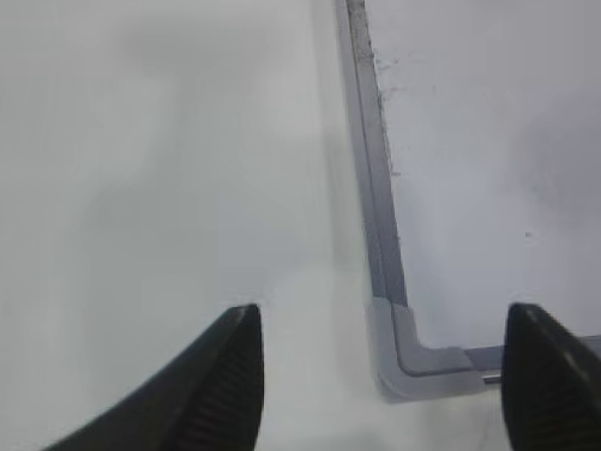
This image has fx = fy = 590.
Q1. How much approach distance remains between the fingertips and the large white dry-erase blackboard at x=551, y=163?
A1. 20.2 centimeters in the pointing direction.

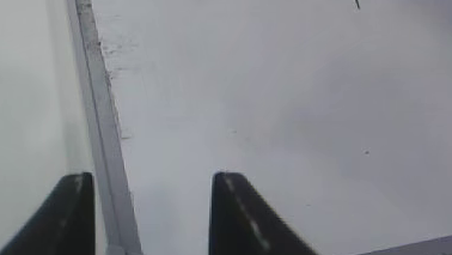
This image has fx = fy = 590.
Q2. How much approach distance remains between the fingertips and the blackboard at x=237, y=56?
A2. 26.4 centimeters in the pointing direction.

